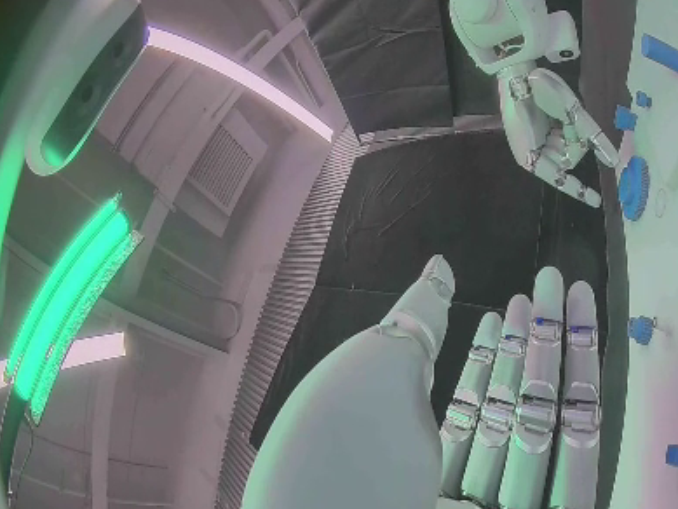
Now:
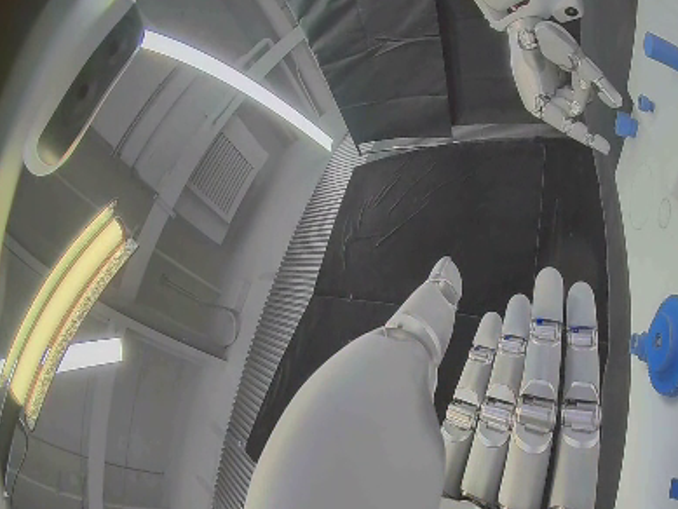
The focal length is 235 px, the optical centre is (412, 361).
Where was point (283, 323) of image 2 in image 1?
[285, 314]
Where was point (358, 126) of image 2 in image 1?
[358, 116]
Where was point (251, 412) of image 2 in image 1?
[255, 403]
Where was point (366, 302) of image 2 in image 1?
[369, 292]
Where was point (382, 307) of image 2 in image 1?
[384, 297]
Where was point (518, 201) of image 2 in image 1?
[520, 192]
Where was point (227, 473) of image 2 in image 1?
[231, 464]
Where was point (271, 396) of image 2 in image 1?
[274, 387]
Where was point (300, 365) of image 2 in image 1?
[303, 355]
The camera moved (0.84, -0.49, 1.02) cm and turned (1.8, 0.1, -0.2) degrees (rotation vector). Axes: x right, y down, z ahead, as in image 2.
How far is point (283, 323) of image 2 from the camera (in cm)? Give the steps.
Same point in image 1: (285, 314)
Lens distortion: too large to triangulate
Depth by eye ≈ 126.1 cm
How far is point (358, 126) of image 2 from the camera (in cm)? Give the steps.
Same point in image 1: (358, 116)
Lens distortion: too large to triangulate
Depth by eye ≈ 112.1 cm
